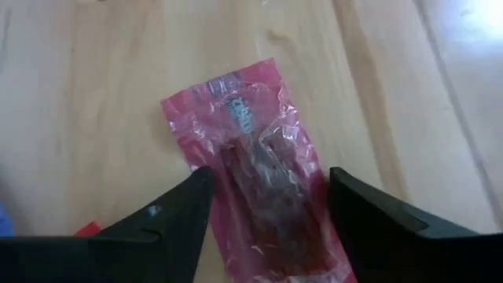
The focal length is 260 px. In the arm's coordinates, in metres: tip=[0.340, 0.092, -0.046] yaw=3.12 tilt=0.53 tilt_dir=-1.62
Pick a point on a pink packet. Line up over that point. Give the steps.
Pink packet: at (259, 189)
Where the gripper would land: (274, 182)
Gap right in the picture ≈ -0.007 m
Gap up in the picture ≈ -0.002 m
Picture right, in the arm's axes = (cos(yaw), sin(yaw)) = (cos(3.12), sin(3.12)) = (-1.000, 0.022)
Picture up, in the arm's axes = (-sin(yaw), cos(yaw)) = (-0.022, -1.000)
Move = gap right × picture right + gap up × picture up = -0.007 × (-1.000, 0.022) + (-0.002) × (-0.022, -1.000) = (0.007, 0.002) m
New position = tip + move = (0.340, 0.092) + (0.007, 0.002) = (0.347, 0.094) m
Length of the move = √(0.007² + 0.002²) = 0.007 m
Lined up before moving (within 0.02 m)? 0.007 < 0.02, so yes
